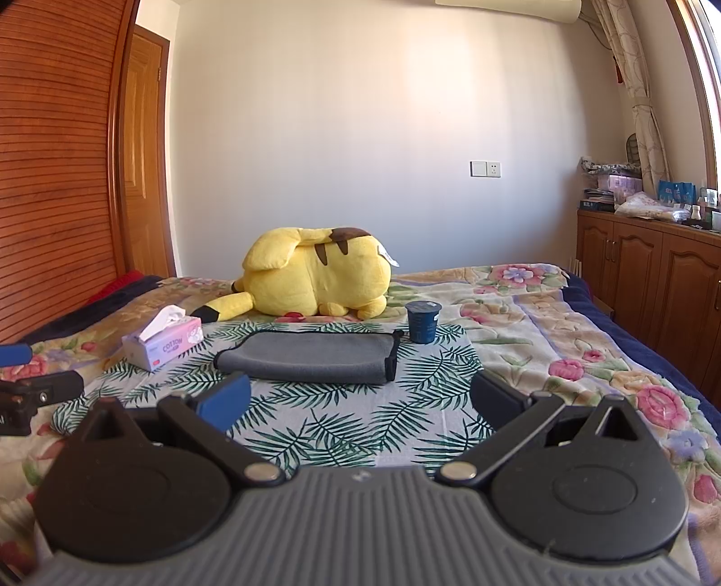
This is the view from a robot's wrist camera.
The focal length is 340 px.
(1) Which has the lower depth value, the surface at x=193, y=46 or the surface at x=614, y=227?
Solution: When the surface at x=193, y=46 and the surface at x=614, y=227 are compared by distance to the camera, the closer is the surface at x=614, y=227.
(2) Which has the lower depth value, the surface at x=240, y=228 or the surface at x=152, y=387?
Solution: When the surface at x=240, y=228 and the surface at x=152, y=387 are compared by distance to the camera, the closer is the surface at x=152, y=387.
(3) Which has the lower depth value, the surface at x=386, y=243 or the surface at x=344, y=243?
Solution: When the surface at x=386, y=243 and the surface at x=344, y=243 are compared by distance to the camera, the closer is the surface at x=344, y=243.
(4) what depth is the surface at x=449, y=215 at
Solution: From the lens, the surface at x=449, y=215 is about 1.72 metres away.
(5) what's the real distance the surface at x=614, y=227 to the surface at x=344, y=243
Solution: Taking depth into account, the surface at x=614, y=227 and the surface at x=344, y=243 are 1.33 metres apart.
(6) Taking depth into account, what's the distance between the surface at x=240, y=228 and the surface at x=152, y=387?
Solution: The real-world distance between the surface at x=240, y=228 and the surface at x=152, y=387 is approximately 1.58 metres.
